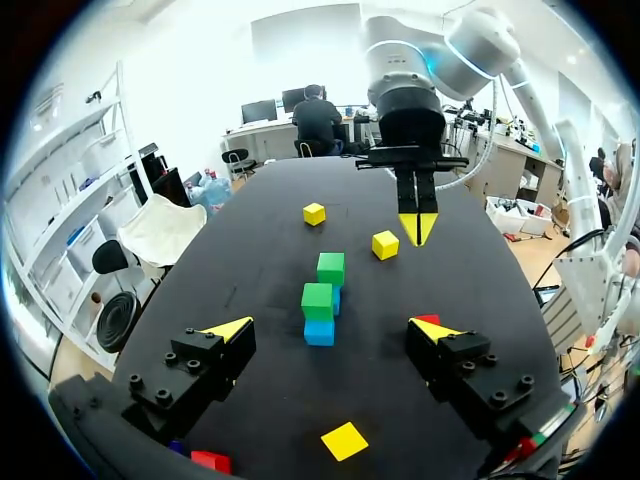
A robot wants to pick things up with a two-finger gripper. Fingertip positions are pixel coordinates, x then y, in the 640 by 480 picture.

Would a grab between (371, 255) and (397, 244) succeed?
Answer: Yes

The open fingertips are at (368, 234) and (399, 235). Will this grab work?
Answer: No

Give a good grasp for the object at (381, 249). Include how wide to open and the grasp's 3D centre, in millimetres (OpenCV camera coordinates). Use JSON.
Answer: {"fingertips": [[367, 251], [401, 253]], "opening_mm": 56, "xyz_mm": [88, 12, 328]}

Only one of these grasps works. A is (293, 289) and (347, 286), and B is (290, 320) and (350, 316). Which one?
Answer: B

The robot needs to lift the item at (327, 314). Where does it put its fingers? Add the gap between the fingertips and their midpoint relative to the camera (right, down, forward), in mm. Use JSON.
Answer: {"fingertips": [[296, 317], [343, 317]], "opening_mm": 53, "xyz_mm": [-11, 82, 227]}

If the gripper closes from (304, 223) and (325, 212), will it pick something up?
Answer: Yes

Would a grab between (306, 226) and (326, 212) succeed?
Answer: Yes

